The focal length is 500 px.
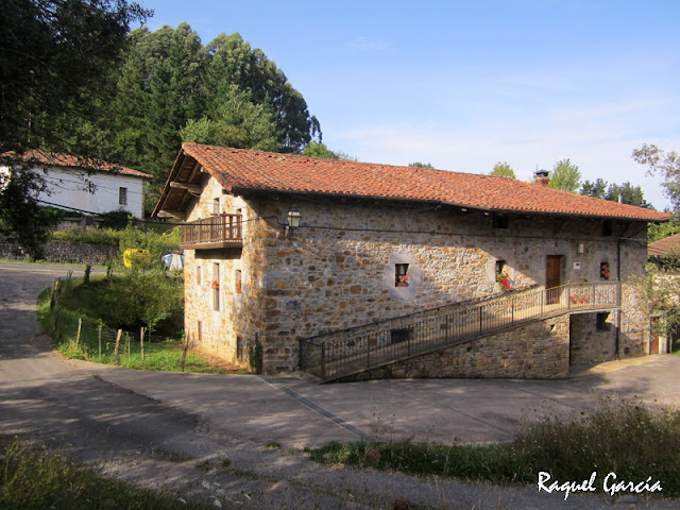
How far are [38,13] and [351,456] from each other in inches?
301

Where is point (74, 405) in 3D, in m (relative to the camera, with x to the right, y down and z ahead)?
(-4.98, 2.83, 9.33)

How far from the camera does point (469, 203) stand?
50.3 feet

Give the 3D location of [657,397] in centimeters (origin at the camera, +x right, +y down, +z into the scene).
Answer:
(897, 404, 1403)

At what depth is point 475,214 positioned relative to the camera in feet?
53.2

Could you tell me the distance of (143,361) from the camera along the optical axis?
1406 centimetres

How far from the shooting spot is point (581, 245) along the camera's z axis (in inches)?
738

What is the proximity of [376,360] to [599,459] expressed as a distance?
6.84m

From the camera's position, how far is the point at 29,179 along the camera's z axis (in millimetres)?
9078

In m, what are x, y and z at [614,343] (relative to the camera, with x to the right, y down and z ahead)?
(11.02, 3.56, 19.92)

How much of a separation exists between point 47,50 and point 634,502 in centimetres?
997

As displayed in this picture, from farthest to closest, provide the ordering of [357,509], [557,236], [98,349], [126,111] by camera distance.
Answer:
[126,111], [557,236], [98,349], [357,509]

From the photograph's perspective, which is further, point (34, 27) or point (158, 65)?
point (158, 65)

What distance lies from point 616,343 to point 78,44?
2064 centimetres

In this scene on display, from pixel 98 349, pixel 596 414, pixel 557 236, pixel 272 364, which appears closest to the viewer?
pixel 596 414

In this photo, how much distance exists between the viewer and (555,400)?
1237 cm

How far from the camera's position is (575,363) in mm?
19000

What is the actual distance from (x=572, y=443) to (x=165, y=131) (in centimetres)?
3693

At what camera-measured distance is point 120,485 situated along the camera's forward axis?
5504 millimetres

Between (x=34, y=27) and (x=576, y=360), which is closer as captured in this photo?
(x=34, y=27)

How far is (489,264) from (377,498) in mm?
12069

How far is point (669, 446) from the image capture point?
7137 mm

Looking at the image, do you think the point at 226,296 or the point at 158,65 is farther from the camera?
the point at 158,65
